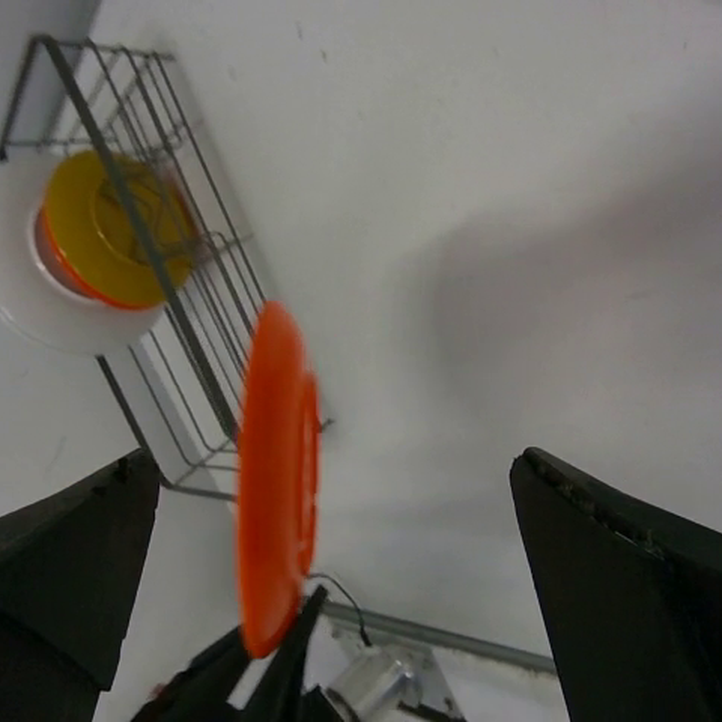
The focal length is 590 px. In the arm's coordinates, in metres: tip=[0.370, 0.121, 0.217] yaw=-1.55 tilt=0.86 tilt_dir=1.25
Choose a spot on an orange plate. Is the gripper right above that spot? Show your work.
Orange plate: pixel (279, 444)
Spot straight below the gripper: (684, 235)
Error right in the image ≈ -0.045 m
Error up in the image ≈ -0.033 m
Image right, in the arm's axes = (cos(yaw), sin(yaw)) = (cos(-1.55), sin(-1.55)) = (0.021, -1.000)
Image up, in the arm's axes = (-sin(yaw), cos(yaw)) = (1.000, 0.021)
Move = error right · image right + error up · image up = -0.045 · (0.021, -1.000) + (-0.033) · (1.000, 0.021) = (-0.034, 0.044) m
New position = tip + move = (0.370, 0.121) + (-0.034, 0.044) = (0.336, 0.165) m
Distance to move = √((-0.034)² + 0.044²) = 0.056 m
Lined up (within 0.02 m)? 0.056 ≥ 0.02, so no
